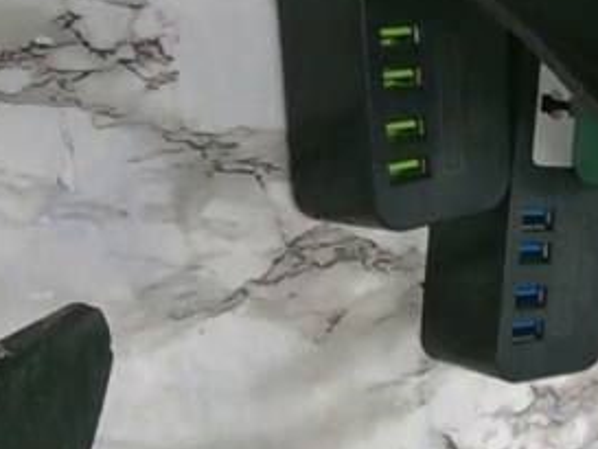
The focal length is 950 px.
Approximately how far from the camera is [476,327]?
0.259 m

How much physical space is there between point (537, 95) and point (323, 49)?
0.208 feet

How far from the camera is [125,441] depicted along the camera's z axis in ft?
0.756

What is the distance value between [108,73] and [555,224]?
0.126m

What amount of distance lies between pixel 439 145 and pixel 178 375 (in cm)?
8.4

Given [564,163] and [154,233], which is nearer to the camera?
[154,233]

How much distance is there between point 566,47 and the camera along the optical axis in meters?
0.185

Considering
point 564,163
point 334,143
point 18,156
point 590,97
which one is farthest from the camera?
point 564,163

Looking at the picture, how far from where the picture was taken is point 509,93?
0.807 feet

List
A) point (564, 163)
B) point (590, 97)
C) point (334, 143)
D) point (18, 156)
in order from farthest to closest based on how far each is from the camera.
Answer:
1. point (564, 163)
2. point (334, 143)
3. point (18, 156)
4. point (590, 97)

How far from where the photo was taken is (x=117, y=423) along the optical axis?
9.02 inches

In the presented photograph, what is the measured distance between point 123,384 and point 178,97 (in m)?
0.068

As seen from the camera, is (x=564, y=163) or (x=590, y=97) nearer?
(x=590, y=97)

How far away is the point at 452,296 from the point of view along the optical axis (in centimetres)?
26.6

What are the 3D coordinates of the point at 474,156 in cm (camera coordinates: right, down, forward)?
(4.5, -1.7, 23.8)

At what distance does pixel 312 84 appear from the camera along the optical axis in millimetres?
231

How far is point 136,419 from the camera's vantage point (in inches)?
9.10

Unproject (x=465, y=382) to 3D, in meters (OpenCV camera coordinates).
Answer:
(0.052, 0.049, 0.291)

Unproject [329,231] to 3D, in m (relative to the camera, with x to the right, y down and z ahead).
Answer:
(0.009, 0.002, 0.255)

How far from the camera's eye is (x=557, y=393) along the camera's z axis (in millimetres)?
317

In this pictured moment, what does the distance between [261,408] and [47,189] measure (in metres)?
0.081

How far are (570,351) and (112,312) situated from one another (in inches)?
5.14
